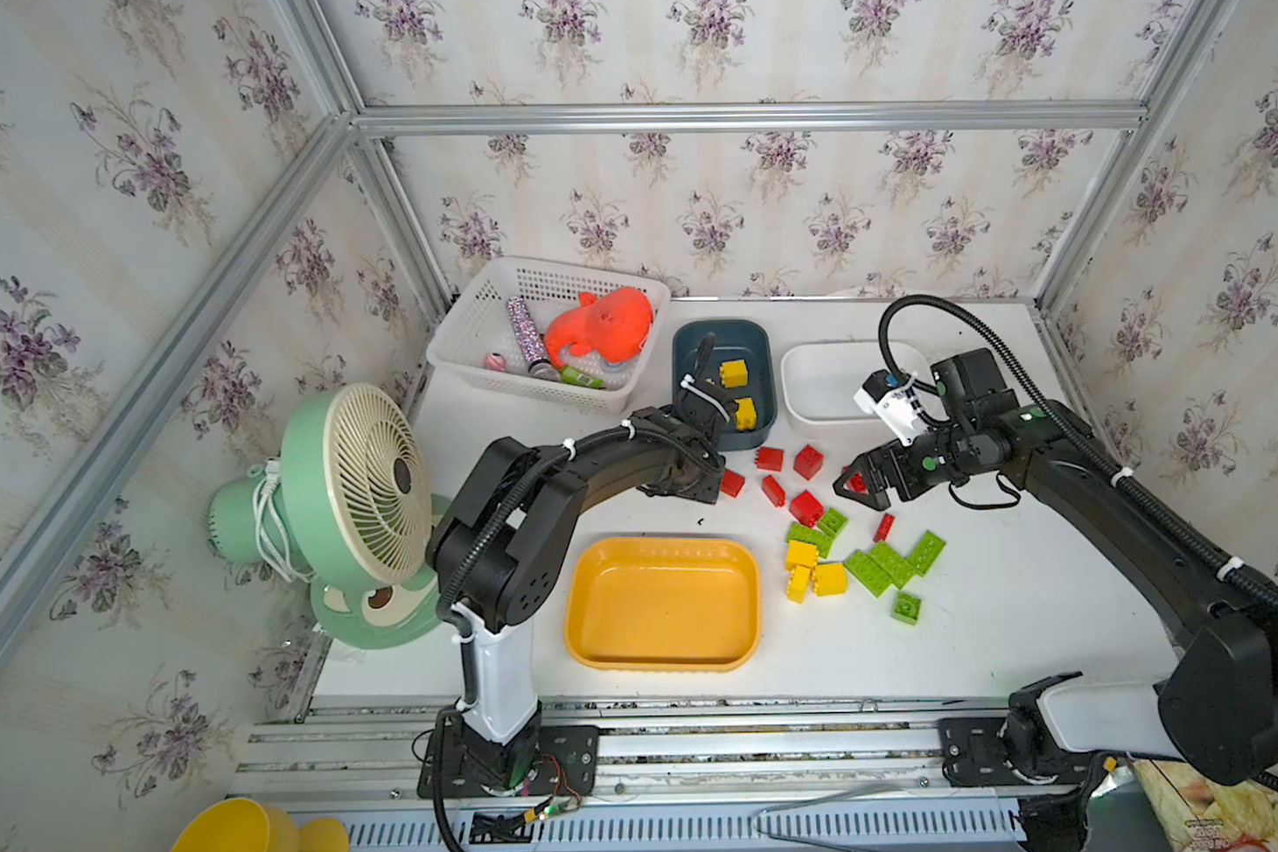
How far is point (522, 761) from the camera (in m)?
0.659
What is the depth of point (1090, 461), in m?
0.543
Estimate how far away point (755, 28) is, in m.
0.939
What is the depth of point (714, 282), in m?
1.259
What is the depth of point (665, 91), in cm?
101.2
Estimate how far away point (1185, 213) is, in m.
0.948
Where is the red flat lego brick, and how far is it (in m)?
(770, 487), 0.962 m
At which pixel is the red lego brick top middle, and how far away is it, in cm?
(807, 462), 97.7 cm
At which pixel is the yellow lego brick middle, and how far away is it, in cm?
(734, 372), 109.6 cm
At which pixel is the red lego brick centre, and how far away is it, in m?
(806, 508), 0.938 m
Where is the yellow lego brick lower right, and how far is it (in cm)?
(827, 580), 86.9 cm
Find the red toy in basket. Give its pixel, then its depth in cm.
(614, 324), 107.4 cm
